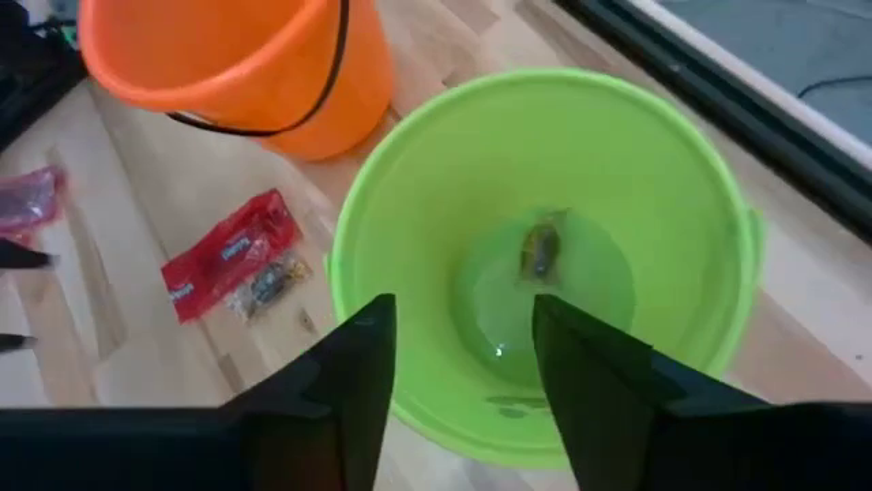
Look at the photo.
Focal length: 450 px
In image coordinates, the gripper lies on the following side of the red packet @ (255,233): right.
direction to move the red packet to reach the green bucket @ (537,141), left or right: right
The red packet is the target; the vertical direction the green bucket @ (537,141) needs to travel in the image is down.
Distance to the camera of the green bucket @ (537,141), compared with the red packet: closer.
